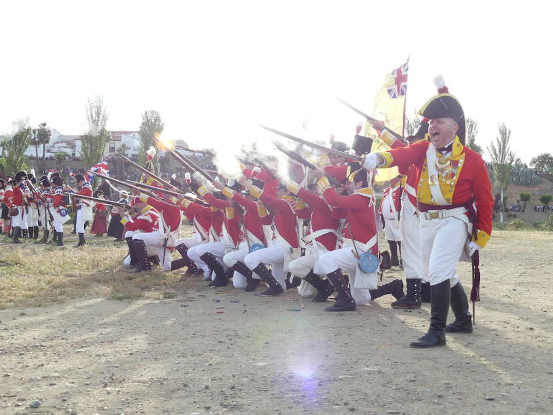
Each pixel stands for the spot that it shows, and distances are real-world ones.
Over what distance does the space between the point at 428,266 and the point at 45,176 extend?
56.6 feet

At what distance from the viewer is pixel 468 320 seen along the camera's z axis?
19.9 feet

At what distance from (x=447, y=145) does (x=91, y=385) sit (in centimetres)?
386

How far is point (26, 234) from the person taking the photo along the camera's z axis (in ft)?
67.8

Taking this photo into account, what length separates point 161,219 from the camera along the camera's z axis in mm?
11508

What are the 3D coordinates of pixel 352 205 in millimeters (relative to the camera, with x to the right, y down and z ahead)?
(951, -26, 7523)

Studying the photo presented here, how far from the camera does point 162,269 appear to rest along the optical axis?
11.8m

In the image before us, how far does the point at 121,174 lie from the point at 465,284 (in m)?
31.6

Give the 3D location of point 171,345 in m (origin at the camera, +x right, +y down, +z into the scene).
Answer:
(-1.01, 1.33, 5.77)

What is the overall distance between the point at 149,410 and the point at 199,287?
19.4 ft

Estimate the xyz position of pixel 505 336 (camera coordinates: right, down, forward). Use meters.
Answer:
(2.28, 1.28, 5.97)

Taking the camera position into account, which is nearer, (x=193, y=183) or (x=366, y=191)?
(x=366, y=191)

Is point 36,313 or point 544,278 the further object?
point 544,278

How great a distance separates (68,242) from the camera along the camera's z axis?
18000 mm

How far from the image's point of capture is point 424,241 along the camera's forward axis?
6066mm

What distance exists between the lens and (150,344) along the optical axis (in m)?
5.86

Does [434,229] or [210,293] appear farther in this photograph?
[210,293]

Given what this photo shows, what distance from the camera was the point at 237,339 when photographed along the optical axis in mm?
5980

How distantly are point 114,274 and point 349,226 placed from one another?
5316mm

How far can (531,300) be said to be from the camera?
26.7 ft

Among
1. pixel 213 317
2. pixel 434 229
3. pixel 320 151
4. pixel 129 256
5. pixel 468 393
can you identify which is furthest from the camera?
pixel 129 256

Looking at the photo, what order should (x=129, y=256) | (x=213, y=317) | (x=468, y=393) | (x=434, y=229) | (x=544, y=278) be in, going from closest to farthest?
(x=468, y=393)
(x=434, y=229)
(x=213, y=317)
(x=544, y=278)
(x=129, y=256)

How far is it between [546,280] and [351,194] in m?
4.54
